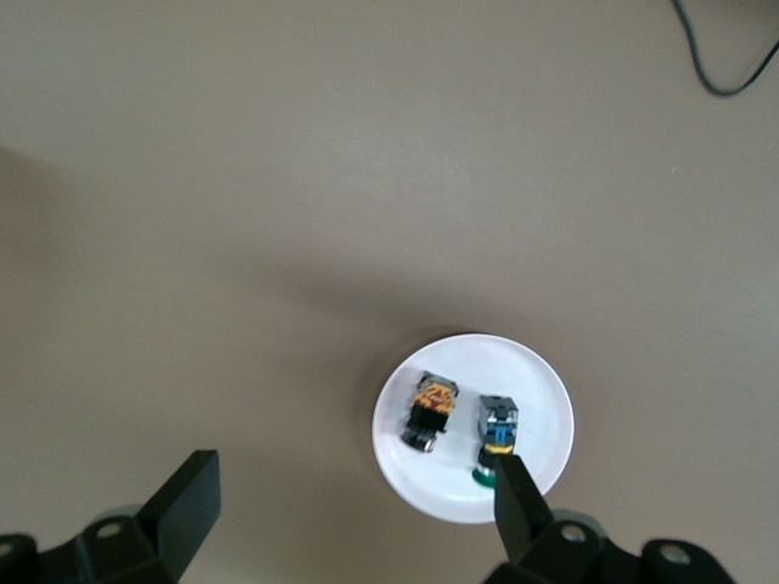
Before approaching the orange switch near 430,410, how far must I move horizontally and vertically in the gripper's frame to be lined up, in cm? 4.7 cm to the right and 7.3 cm down
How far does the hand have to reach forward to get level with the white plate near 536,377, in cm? 27.1 cm
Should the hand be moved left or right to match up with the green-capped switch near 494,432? right
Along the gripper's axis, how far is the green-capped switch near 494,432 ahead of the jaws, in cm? 24.6 cm
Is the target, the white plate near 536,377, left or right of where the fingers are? right
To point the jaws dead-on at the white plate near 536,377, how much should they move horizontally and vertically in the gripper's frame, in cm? 14.8 cm to the right and 5.0 cm down
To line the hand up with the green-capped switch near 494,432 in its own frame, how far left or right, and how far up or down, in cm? 10.4 cm to the right and 9.3 cm down
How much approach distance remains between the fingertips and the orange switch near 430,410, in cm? 24.7 cm
